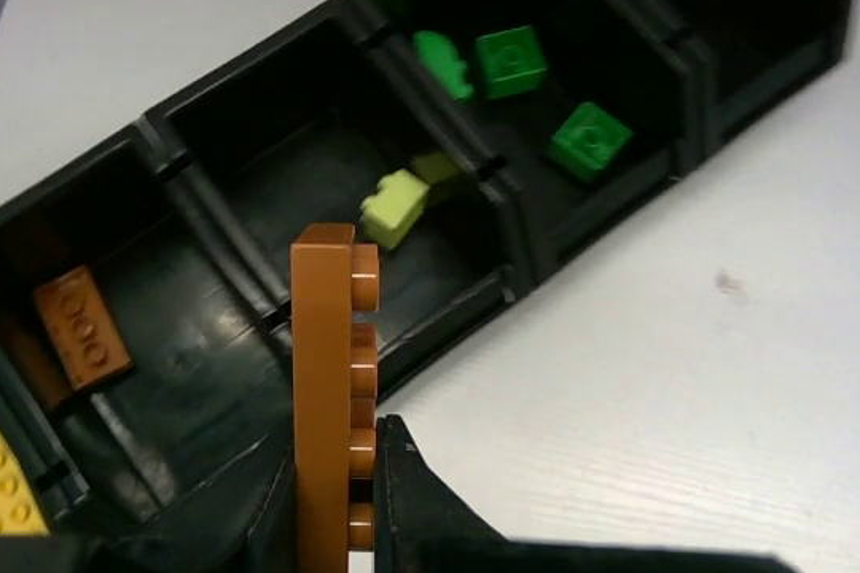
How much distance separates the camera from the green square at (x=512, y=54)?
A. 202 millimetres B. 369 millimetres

B. 369 millimetres

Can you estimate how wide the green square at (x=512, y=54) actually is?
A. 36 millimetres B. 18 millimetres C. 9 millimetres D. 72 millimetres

A. 36 millimetres

